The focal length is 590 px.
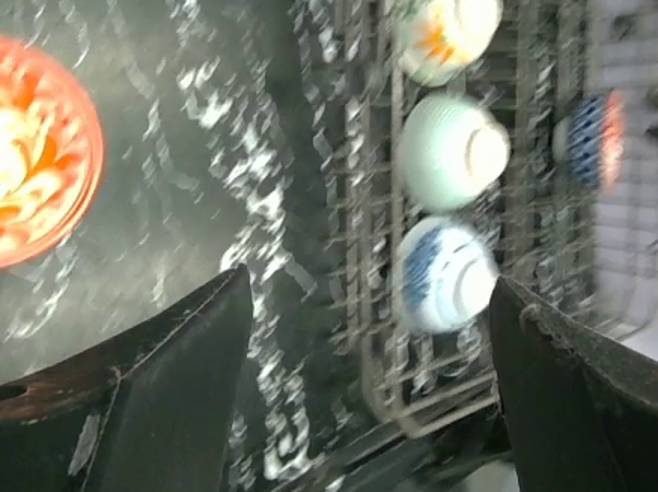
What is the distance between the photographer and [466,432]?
0.663 m

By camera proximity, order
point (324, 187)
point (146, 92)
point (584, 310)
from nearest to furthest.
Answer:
point (146, 92) → point (324, 187) → point (584, 310)

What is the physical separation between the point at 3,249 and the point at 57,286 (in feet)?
0.239

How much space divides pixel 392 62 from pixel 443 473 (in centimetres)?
43.0

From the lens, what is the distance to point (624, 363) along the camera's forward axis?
3.35 inches

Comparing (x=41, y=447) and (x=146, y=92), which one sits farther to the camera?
(x=146, y=92)

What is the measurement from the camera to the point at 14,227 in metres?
0.328

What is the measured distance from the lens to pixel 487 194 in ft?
2.066

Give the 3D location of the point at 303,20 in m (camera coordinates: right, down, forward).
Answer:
(-0.020, -0.179, 0.460)

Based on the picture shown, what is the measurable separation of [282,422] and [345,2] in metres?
0.356

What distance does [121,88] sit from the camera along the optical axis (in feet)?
1.271

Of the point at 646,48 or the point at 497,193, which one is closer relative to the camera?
the point at 497,193

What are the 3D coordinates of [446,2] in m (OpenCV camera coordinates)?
(0.099, -0.206, 0.480)

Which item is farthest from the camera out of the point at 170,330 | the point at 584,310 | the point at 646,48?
the point at 584,310

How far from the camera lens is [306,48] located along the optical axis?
0.465 metres

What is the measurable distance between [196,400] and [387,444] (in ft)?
1.709

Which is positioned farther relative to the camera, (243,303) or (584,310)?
(584,310)

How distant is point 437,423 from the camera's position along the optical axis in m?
0.605

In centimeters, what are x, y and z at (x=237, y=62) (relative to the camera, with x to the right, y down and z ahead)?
(-6.7, -13.5, 43.2)

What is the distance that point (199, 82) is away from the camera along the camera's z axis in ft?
1.370

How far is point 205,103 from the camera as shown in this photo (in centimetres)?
42.3

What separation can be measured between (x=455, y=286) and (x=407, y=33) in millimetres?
227

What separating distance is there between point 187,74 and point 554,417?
1.231ft
